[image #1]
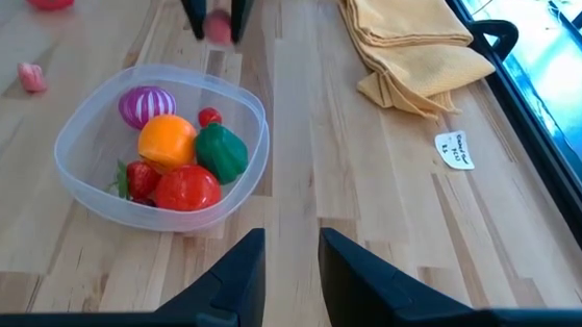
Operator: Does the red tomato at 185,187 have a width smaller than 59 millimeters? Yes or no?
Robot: Yes.
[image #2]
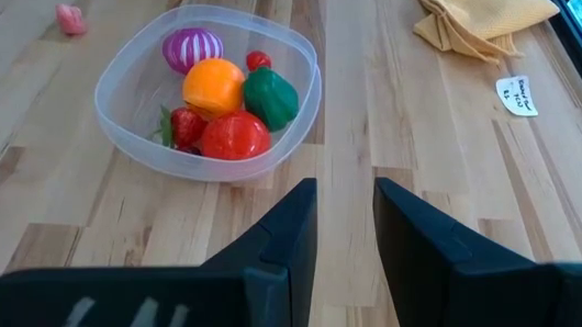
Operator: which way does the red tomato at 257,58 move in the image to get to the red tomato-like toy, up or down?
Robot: Down.
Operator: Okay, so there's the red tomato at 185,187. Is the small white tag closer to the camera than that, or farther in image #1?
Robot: Farther.
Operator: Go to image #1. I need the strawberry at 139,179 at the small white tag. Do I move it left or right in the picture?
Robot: Right.
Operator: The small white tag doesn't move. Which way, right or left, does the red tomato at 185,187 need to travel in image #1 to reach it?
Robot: Right.
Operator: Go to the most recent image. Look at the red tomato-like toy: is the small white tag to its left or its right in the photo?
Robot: Right.
